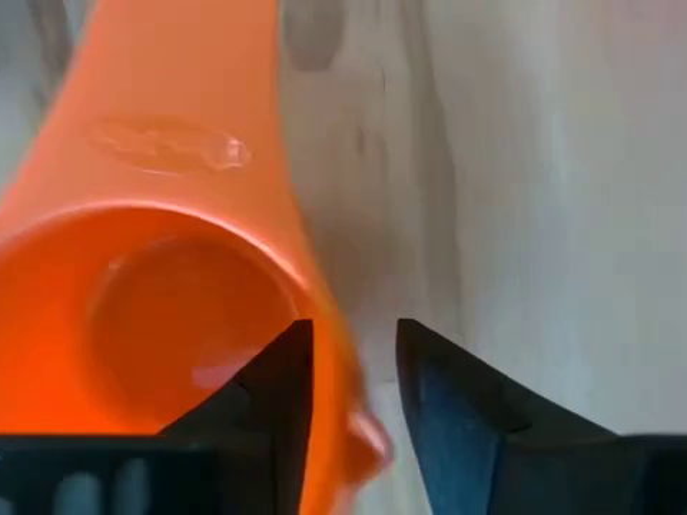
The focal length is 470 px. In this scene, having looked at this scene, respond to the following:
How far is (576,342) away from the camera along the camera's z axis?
0.15 m

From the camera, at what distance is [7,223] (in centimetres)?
7.6

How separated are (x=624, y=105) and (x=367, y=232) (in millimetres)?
84

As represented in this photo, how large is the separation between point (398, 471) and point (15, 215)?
12.8cm

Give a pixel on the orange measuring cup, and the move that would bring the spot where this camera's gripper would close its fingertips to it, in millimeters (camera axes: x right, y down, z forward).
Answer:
(115, 315), offset (-68, -4, 16)

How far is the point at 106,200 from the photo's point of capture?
7.6cm

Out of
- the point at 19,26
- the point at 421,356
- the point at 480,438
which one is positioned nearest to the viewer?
the point at 480,438

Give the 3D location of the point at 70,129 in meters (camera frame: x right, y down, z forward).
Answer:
(-0.048, -0.022, 0.078)

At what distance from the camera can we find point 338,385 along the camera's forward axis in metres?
0.09

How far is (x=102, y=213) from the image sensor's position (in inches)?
3.26

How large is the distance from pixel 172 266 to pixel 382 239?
0.06m

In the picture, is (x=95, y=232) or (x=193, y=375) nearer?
(x=95, y=232)

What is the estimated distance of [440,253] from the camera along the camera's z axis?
0.14 m

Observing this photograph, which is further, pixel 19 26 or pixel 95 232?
pixel 19 26

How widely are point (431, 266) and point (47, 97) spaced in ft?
0.39

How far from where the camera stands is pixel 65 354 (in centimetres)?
11.5

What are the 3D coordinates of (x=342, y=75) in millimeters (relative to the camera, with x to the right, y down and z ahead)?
(0, -51, 130)

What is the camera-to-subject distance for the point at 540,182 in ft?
0.46
